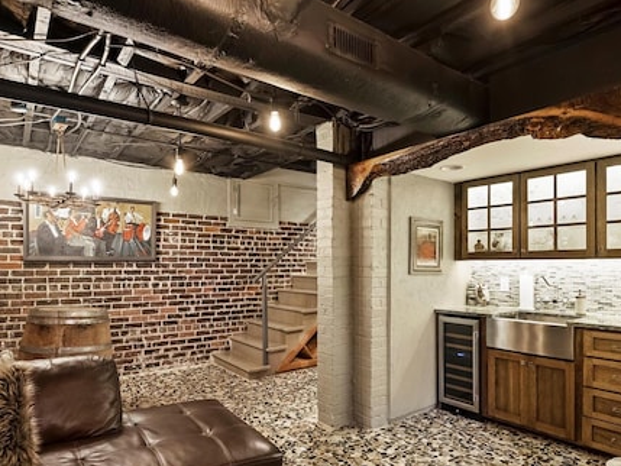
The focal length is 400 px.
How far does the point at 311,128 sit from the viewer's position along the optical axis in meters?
3.60

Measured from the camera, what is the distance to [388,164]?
303cm

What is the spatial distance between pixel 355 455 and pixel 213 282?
315cm

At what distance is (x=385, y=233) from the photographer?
10.9ft

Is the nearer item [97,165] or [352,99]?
[352,99]

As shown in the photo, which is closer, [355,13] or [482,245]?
[355,13]

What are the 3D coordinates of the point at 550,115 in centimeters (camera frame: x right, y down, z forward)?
(125, -61, 220)

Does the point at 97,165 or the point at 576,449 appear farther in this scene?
the point at 97,165

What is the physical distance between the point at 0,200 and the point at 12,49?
2330 mm

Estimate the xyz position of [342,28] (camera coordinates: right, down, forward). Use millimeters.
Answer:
(134, -870, 1810)

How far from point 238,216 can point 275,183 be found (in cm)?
73

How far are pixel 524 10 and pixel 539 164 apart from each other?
67.7 inches

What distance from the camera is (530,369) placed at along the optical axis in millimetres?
3069

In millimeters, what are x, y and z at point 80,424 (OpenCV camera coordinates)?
(-1145, 956, 1913)

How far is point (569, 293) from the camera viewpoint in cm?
351

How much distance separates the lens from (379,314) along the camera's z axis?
3213 millimetres

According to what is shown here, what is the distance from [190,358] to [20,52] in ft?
12.1

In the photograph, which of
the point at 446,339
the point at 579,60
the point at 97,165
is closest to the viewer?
the point at 579,60

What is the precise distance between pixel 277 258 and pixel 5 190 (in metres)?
3.13

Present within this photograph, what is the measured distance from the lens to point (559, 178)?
3.46 metres

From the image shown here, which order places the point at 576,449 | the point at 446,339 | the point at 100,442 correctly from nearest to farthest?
the point at 100,442, the point at 576,449, the point at 446,339

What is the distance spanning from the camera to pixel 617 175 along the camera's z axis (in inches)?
125

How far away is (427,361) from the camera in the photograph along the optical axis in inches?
141
